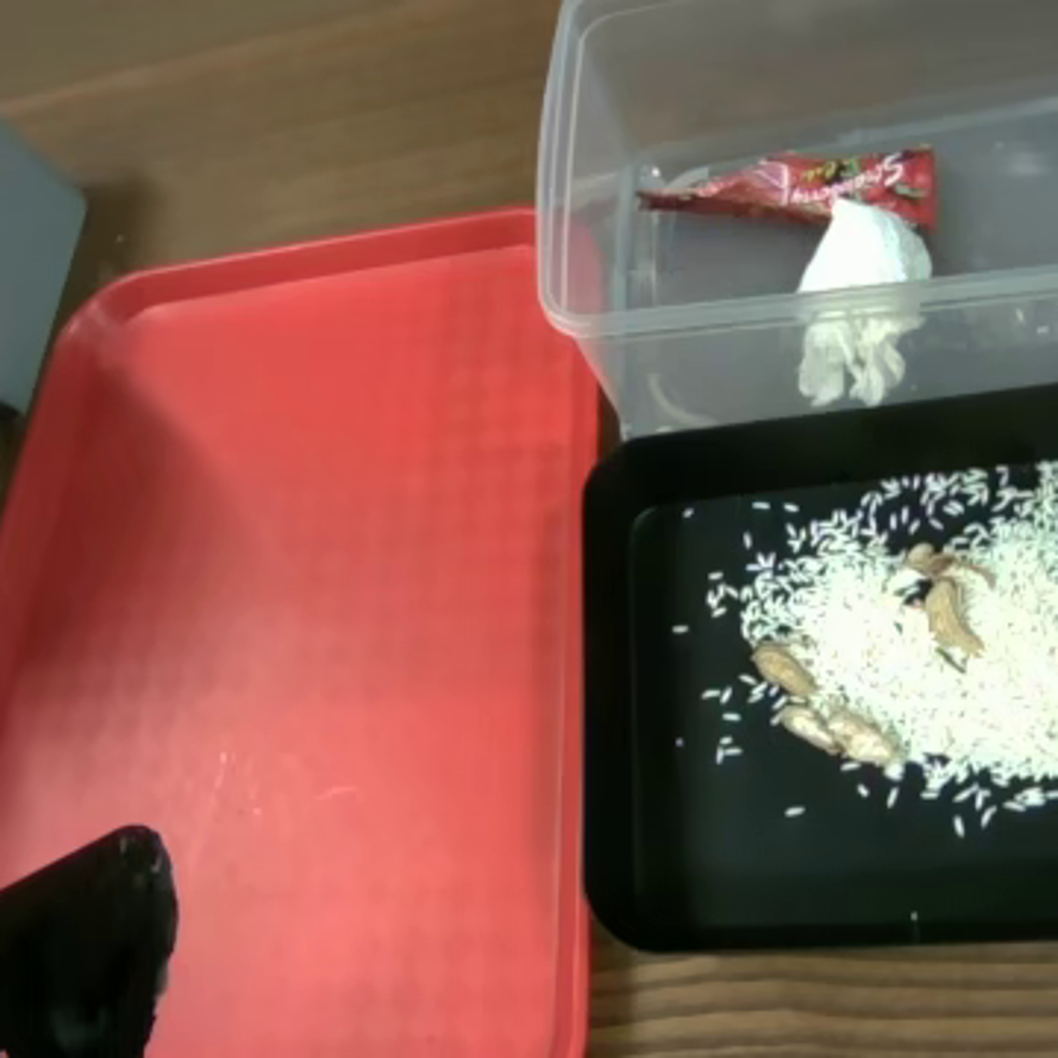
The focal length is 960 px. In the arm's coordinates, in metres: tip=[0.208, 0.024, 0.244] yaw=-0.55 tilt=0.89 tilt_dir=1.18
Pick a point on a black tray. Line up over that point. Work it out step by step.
Black tray: at (712, 877)
Where the gripper would land: (773, 953)
Offset right in the image ≈ -0.020 m
Offset up in the image ≈ 0.025 m
Image right, in the arm's axes = (cos(yaw), sin(yaw)) = (cos(-0.55), sin(-0.55)) = (0.853, -0.523)
Image up, in the arm's axes = (-sin(yaw), cos(yaw)) = (0.523, 0.853)
Move = offset right × image right + offset up × image up = -0.020 × (0.853, -0.523) + 0.025 × (0.523, 0.853) = (-0.004, 0.032) m
Goal = tip + move = (0.208, 0.024) + (-0.004, 0.032) = (0.204, 0.056) m
Distance to move = √((-0.004)² + 0.032²) = 0.032 m
Already lined up (within 0.02 m)? 0.032 ≥ 0.02, so no
